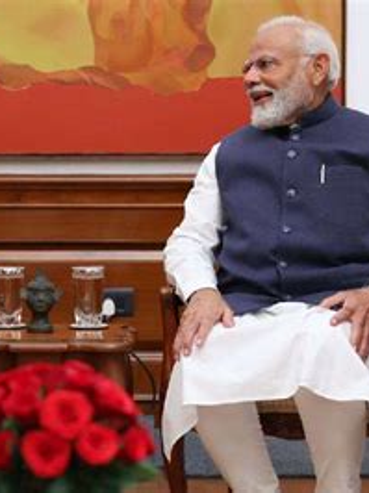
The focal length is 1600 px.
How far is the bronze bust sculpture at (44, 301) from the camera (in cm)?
429.3
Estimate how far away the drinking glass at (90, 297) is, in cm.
434.8
